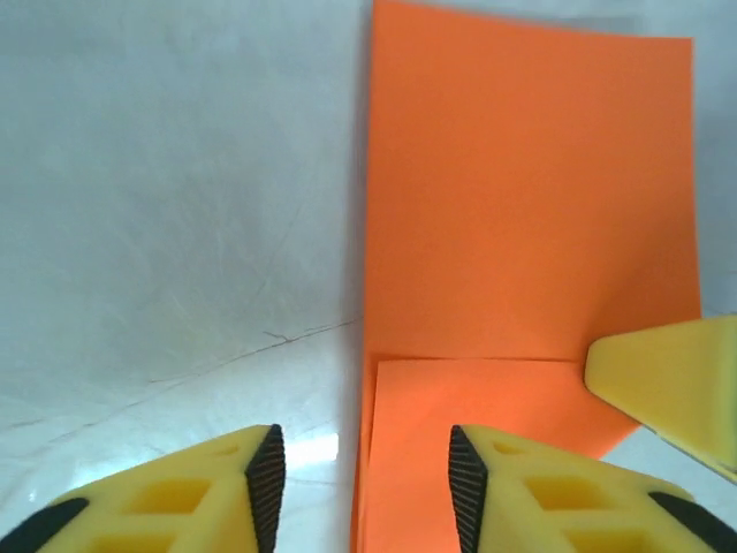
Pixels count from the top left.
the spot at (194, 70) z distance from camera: 4.4 in.
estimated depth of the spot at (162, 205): 4.5 in.
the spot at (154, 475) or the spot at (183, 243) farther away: The spot at (183, 243).
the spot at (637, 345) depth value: 4.8 in.
